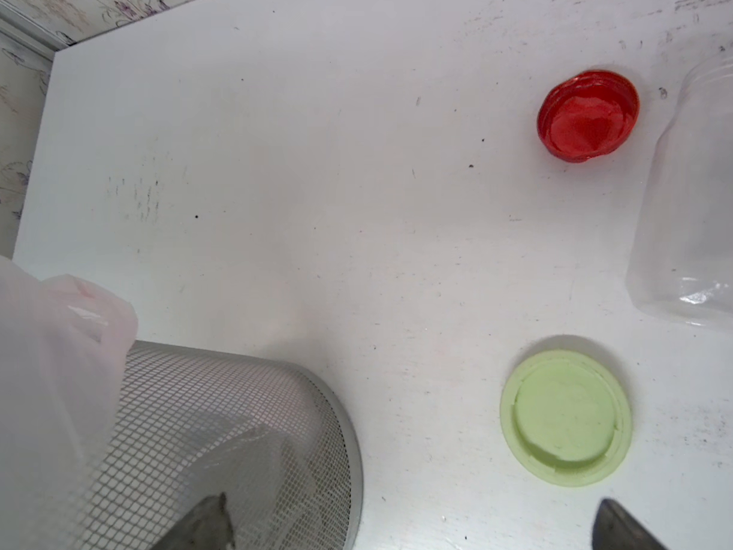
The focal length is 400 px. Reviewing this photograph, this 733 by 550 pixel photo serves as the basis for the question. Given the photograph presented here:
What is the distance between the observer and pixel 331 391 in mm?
335

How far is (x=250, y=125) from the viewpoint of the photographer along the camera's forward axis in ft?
1.483

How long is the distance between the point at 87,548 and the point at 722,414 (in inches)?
12.34

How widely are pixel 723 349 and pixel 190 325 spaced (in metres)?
0.450

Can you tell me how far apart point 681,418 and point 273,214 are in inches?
14.33

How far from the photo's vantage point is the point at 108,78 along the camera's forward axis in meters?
0.606

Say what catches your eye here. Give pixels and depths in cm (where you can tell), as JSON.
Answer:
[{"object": "pale green lid", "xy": [565, 418], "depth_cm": 24.8}, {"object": "white table", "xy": [325, 196], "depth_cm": 38.5}, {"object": "mesh bin", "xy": [226, 433]}, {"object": "red lid", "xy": [589, 115], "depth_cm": 28.0}]

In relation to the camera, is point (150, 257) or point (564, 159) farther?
point (150, 257)

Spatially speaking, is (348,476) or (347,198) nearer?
(348,476)

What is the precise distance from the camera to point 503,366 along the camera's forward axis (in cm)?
27.9

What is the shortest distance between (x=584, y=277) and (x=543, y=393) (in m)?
0.079

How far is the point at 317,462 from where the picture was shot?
27.2 cm

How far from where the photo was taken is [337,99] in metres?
0.401

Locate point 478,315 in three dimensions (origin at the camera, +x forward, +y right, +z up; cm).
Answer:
(29.4, 8.5, -2.9)

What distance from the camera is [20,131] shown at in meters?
0.698

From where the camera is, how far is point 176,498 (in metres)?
0.183

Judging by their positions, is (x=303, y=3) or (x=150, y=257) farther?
(x=150, y=257)

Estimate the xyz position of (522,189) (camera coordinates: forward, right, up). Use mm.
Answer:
(296, 118, 60)
